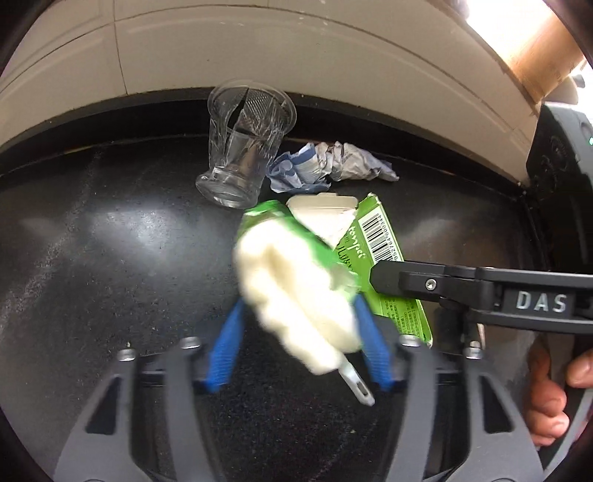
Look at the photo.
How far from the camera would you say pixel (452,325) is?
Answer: It's 16.4 cm away.
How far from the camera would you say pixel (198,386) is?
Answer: It's 6.0 cm away.
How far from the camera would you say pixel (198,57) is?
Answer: It's 11.3 cm away.
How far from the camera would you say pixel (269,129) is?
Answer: It's 12.2 cm away.
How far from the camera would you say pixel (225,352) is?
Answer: It's 7.8 cm away.
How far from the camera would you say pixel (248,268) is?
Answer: It's 9.7 cm away.
